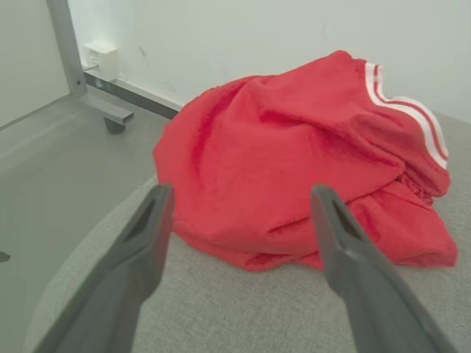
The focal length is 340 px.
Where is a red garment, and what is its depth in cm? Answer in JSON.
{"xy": [300, 157], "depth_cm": 23.4}
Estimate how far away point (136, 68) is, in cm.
93.6
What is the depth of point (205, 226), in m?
0.23
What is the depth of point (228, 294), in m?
0.23
